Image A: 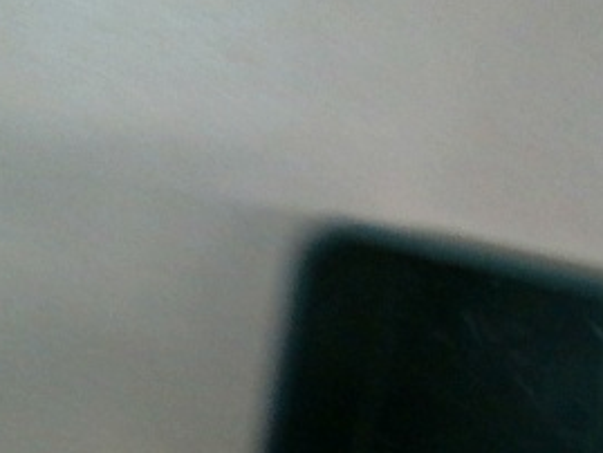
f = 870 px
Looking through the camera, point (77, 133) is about 347 mm away.
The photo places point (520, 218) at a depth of 296 mm.
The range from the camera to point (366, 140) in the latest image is 312 mm.
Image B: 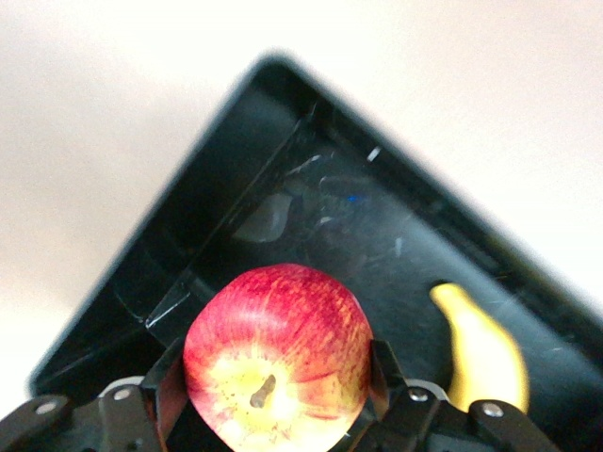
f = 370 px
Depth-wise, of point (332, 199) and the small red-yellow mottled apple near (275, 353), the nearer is the small red-yellow mottled apple near (275, 353).
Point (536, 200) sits 235 mm from the camera.
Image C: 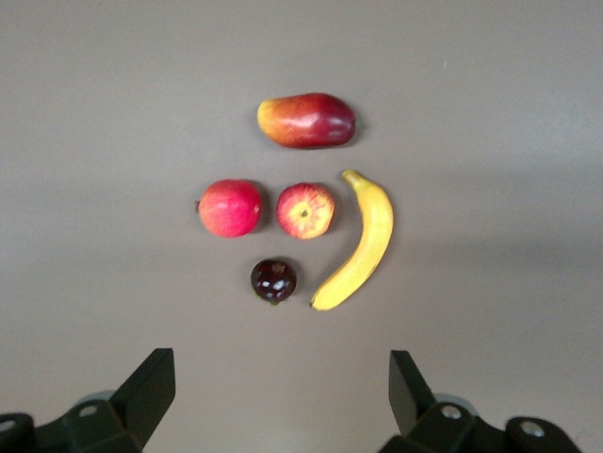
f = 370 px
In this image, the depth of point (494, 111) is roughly 439 mm.
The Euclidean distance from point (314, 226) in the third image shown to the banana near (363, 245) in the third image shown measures 70 mm.
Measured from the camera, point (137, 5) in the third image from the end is 335 mm away.
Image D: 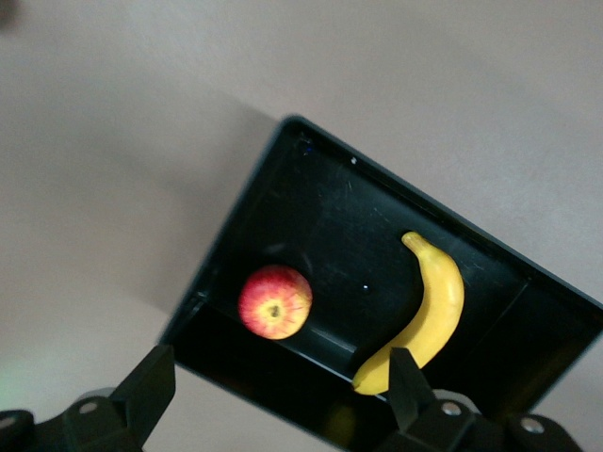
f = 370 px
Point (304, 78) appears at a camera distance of 360 mm.
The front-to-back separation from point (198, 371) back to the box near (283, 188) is 61 mm.
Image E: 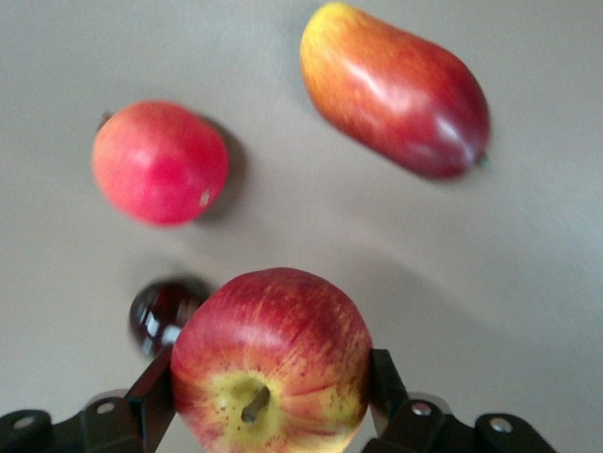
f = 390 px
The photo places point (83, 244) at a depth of 320 mm.
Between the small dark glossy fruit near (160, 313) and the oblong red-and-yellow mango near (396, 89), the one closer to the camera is the oblong red-and-yellow mango.
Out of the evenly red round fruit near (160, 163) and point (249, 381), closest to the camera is point (249, 381).
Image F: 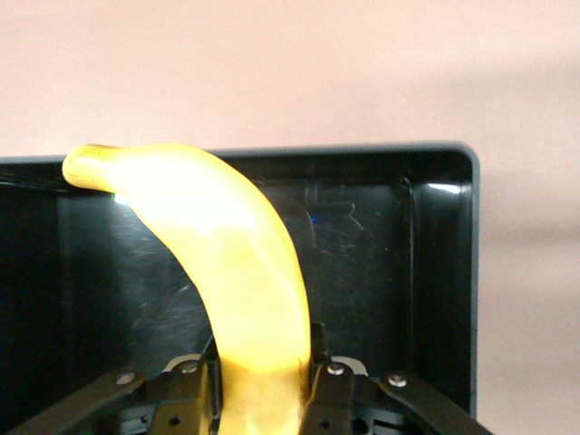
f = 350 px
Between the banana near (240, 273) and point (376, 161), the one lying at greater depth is point (376, 161).
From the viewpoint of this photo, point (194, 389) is 104 mm away.
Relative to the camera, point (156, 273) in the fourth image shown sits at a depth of 414 mm.
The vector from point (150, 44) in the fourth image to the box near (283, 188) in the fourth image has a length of 192 mm.
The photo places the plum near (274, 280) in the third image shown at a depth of 472 mm.
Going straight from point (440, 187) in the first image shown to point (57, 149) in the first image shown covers 148 mm.
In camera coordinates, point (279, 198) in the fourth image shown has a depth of 389 mm.
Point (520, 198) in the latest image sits 274 mm from the camera.
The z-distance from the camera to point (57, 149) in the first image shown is 350 mm.
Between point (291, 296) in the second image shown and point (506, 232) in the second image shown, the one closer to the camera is point (291, 296) in the second image shown.
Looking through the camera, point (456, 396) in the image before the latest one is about 286 mm away.
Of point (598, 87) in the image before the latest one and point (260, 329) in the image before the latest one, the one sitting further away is point (598, 87) in the image before the latest one.
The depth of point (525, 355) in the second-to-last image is 270 mm.
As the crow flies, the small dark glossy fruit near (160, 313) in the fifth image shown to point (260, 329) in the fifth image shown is 164 mm.
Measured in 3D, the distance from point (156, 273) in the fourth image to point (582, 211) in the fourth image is 468 mm.
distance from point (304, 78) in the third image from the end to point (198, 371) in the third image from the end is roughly 294 mm
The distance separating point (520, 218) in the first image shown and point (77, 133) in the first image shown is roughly 170 mm.
